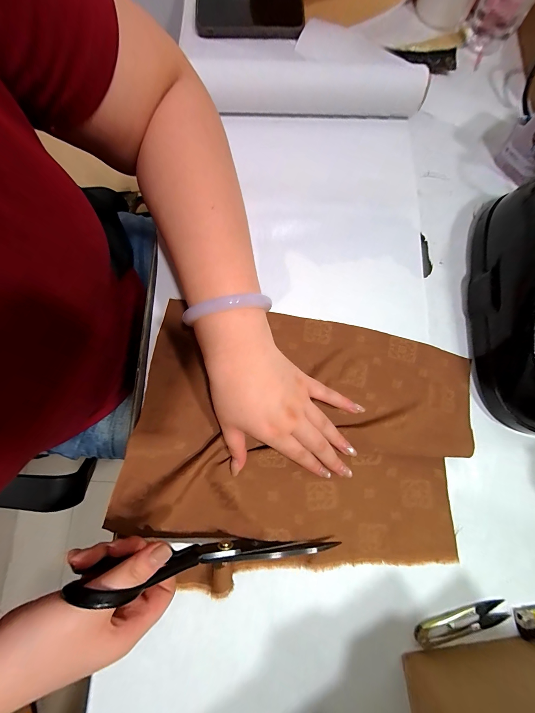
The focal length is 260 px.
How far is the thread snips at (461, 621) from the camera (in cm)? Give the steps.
Edges: (416, 642), (508, 612)
Real size: about 9.9 cm
Apparent size = sqrt((508 - 416)^2 + (642 - 612)^2) = 97 px
Distance from the camera = focal length * real size / apparent size = 260 * 9.9 / 97 = 26.5 cm
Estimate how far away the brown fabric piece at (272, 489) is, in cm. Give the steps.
Edges: (144, 395), (472, 455)
Real size: about 37.5 cm
Apparent size = sqrt((472 - 144)^2 + (455 - 395)^2) = 333 px
Distance from the camera = focal length * real size / apparent size = 260 * 37.5 / 333 = 29.3 cm
